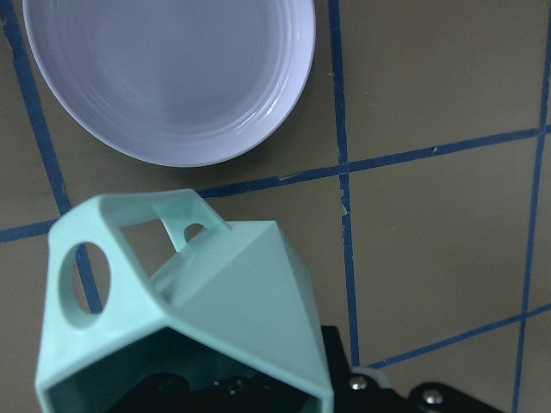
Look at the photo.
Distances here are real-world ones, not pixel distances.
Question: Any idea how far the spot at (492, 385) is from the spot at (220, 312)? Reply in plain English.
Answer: Roughly 55.8 cm.

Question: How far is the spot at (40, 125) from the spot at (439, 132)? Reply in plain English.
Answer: Estimated: 35.4 cm.

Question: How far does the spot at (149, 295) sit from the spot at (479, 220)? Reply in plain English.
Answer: Straight line: 42.9 cm.

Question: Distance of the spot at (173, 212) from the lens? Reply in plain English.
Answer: 19.2 cm from the camera.

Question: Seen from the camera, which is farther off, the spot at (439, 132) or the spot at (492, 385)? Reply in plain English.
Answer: The spot at (492, 385) is the farther one.

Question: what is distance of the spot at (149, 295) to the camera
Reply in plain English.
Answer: About 10.9 cm from the camera.

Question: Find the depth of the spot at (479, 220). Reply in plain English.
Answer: About 44.8 cm from the camera.

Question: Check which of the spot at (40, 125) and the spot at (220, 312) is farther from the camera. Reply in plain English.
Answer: The spot at (40, 125) is the more distant one.

